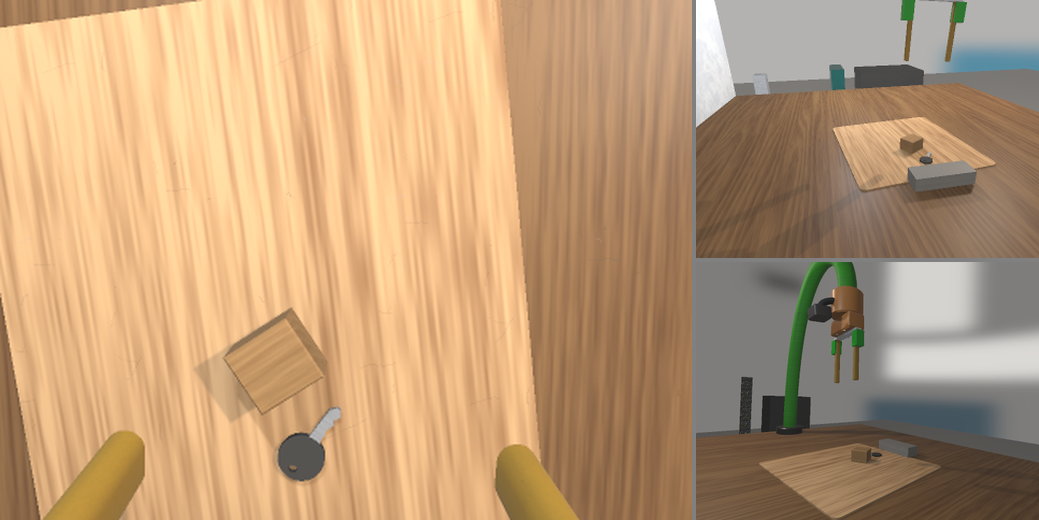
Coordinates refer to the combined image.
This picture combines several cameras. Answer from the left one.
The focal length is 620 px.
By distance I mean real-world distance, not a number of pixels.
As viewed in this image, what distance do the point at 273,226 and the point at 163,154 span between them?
0.210 feet

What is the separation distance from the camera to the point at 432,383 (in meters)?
0.307

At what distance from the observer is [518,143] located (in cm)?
29.1

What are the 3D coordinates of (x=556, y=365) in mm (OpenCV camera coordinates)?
(103, 52, 306)

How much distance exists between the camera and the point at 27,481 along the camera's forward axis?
1.060ft

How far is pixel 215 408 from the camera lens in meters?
0.312

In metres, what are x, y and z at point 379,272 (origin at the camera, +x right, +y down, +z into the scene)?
(0.016, 0.006, 0.300)

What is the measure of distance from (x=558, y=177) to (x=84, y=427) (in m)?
0.267

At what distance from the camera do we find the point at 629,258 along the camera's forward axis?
0.297 metres

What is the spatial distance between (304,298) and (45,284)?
0.130m

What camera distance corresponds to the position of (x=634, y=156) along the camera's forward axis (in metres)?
0.291

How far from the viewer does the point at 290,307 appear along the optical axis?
30.1cm

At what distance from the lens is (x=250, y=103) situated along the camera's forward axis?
29.0 cm

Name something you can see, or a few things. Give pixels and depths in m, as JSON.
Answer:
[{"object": "key", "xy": [306, 449], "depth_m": 0.310}, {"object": "block", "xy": [276, 361], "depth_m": 0.282}]

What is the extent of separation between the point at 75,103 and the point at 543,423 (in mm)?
278
